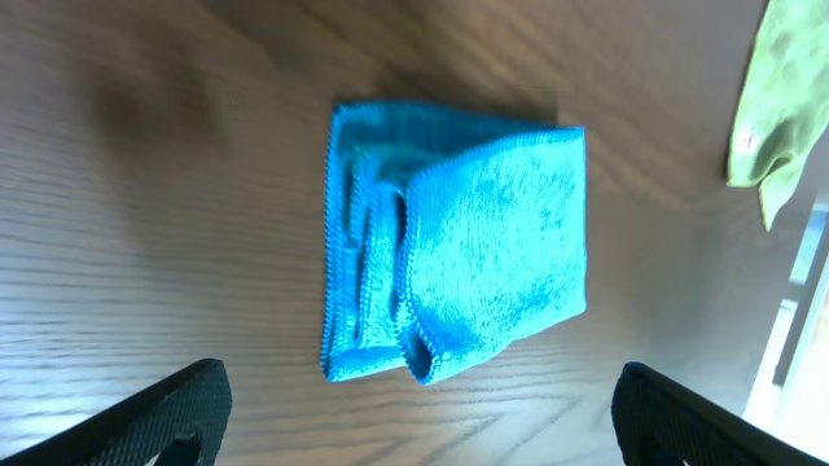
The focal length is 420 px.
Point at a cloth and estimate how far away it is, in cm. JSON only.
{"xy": [456, 256], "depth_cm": 18.1}
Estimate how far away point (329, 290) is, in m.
0.19
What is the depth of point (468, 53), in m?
0.22
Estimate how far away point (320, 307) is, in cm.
19.9
